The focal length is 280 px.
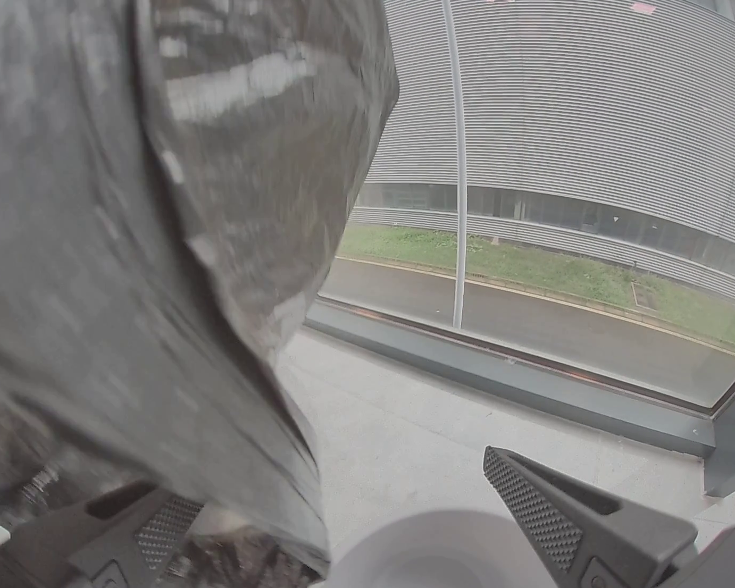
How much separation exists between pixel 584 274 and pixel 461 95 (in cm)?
33.2

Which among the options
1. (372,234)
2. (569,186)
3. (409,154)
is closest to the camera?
(569,186)

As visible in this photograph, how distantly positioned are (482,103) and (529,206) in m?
0.166

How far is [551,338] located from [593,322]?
87 millimetres

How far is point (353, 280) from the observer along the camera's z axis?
0.694 m

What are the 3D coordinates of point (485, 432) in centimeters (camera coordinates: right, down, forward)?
(22.2, 25.1, 45.5)

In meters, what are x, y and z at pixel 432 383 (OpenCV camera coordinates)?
(0.139, 0.188, 0.565)

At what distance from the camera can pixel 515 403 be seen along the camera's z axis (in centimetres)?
48.9

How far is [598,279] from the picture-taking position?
0.376 m

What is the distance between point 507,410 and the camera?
481 millimetres

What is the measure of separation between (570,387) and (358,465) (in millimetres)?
426

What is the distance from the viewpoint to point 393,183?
0.492 meters

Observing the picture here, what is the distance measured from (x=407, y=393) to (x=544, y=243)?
1.260ft

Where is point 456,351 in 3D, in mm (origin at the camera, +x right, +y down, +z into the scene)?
(190, 119, 568)

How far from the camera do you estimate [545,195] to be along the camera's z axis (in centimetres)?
36.4

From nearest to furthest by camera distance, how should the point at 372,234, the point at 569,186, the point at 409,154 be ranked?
the point at 569,186 < the point at 409,154 < the point at 372,234

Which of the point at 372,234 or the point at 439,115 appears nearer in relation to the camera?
the point at 439,115

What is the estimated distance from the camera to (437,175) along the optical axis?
44.0cm

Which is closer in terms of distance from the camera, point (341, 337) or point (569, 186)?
point (569, 186)

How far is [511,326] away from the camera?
51.6cm

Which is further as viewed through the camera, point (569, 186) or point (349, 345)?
point (349, 345)

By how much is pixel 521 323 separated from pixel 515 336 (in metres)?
0.037

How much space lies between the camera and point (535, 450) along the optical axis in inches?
16.04
